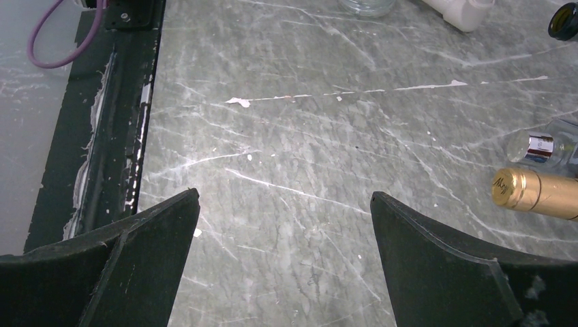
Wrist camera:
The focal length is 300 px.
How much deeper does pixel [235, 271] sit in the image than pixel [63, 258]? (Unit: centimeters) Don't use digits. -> twenty-five centimetres
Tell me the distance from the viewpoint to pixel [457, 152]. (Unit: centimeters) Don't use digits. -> thirty-six centimetres
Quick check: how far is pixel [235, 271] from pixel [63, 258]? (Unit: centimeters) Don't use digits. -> twenty-seven centimetres
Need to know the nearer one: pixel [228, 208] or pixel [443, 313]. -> pixel [443, 313]
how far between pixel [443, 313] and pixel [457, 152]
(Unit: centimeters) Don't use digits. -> thirty-three centimetres
